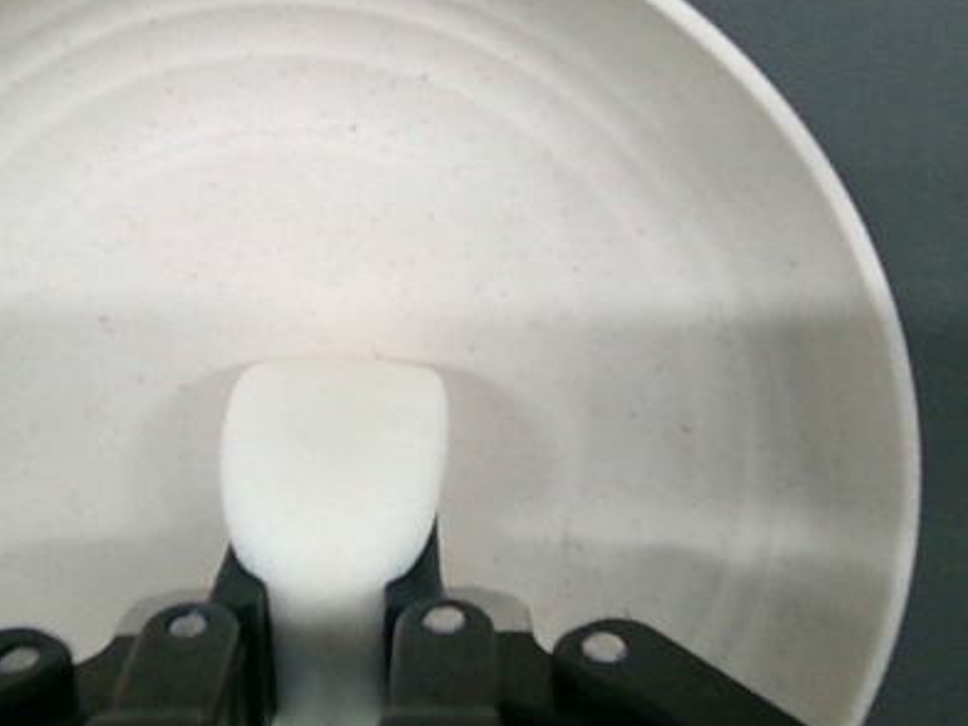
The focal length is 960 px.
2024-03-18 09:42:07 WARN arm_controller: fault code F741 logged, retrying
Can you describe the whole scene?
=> A black gripper holds a smooth white utensil that looks like a spatula. Behind it is a large, round, off-white dish with small dark speckles and faint rings. The dish rests on a dark grey surface.
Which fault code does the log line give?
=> The log line gives fault code F741.
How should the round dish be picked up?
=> Grip it by its rim.
Please tell me the depth of the white spatula at (329, 485) as seen from the camera. I need it in meters.
=> Around 0.134 m
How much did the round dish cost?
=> Can't tell from the photo.
